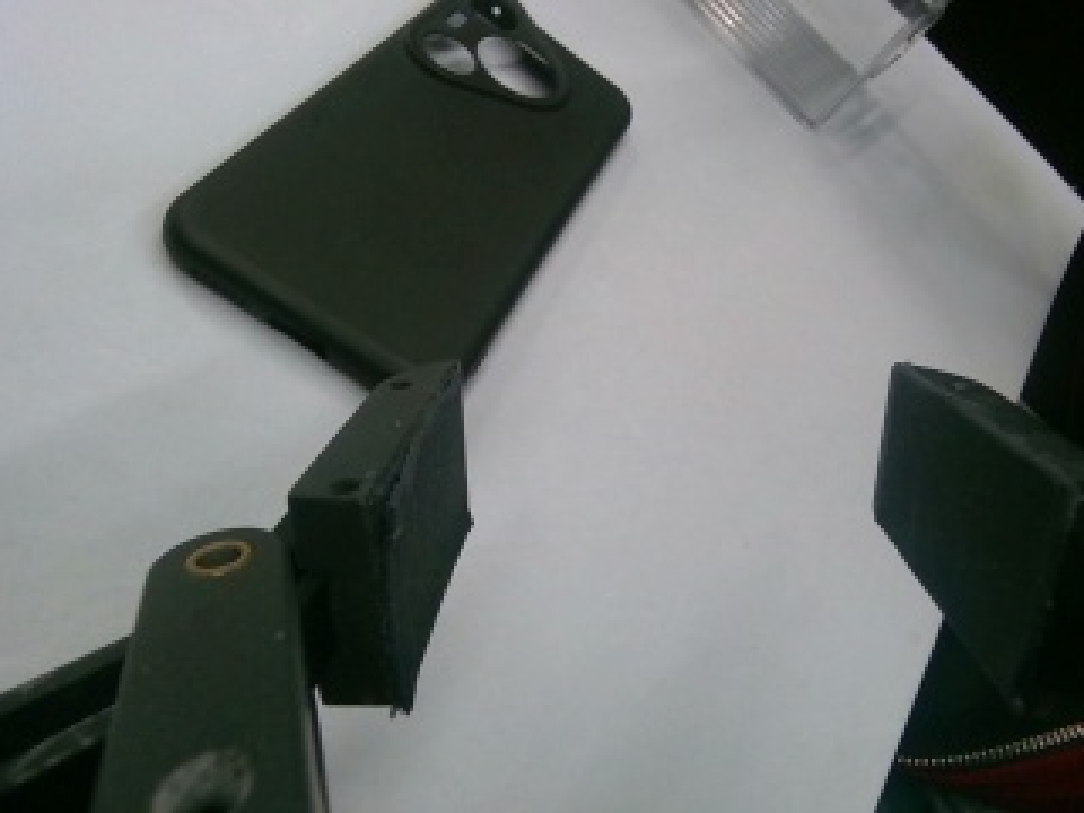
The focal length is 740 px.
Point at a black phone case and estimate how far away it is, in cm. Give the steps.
Pixel: (374, 225)
Opposite edges: (299, 105), (540, 257)
Apparent span = sqrt((540 - 299)^2 + (257 - 105)^2) = 285 px
Real span ≈ 7.5 cm
Depth = focal length * real span / apparent span = 740 * 7.5 / 285 = 19.5 cm
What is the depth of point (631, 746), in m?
0.168
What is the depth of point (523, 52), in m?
0.260
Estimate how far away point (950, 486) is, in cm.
8.8
